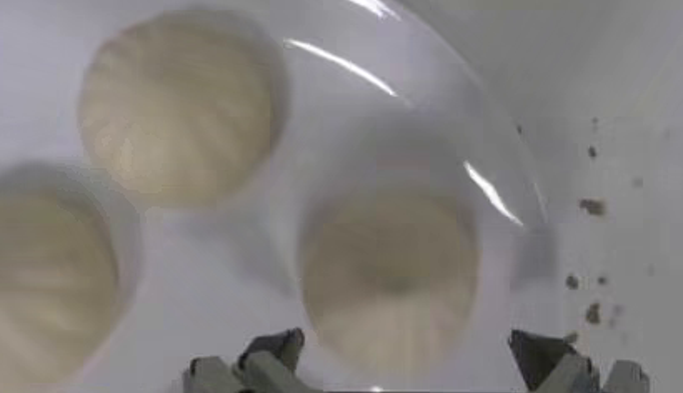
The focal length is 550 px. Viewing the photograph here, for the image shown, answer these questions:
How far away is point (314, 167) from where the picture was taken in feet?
0.84

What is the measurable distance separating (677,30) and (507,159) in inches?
5.37

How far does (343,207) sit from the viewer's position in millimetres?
257

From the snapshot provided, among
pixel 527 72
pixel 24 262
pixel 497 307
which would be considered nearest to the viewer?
pixel 24 262

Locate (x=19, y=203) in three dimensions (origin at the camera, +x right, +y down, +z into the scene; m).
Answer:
(-0.135, 0.003, 0.239)

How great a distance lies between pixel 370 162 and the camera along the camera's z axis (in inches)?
10.18

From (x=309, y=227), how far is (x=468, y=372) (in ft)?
0.34

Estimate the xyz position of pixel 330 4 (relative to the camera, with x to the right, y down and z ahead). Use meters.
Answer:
(-0.004, -0.086, 0.247)

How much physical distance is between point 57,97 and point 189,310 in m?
0.11

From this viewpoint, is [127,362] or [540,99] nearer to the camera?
[127,362]

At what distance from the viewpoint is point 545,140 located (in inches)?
10.89

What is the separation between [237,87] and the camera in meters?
0.26

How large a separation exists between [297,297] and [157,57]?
0.12 metres

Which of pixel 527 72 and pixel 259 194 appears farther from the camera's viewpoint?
pixel 527 72

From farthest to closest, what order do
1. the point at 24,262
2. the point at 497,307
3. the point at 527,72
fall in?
the point at 527,72 → the point at 497,307 → the point at 24,262

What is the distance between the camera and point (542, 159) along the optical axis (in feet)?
0.90

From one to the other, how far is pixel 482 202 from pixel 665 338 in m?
0.13

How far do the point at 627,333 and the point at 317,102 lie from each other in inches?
7.74

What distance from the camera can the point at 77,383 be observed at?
0.24 metres

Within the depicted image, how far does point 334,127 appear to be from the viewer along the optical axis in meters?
0.26

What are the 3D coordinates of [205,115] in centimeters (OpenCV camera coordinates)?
(-6.1, -3.7, 25.4)

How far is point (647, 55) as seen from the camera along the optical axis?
28.8cm
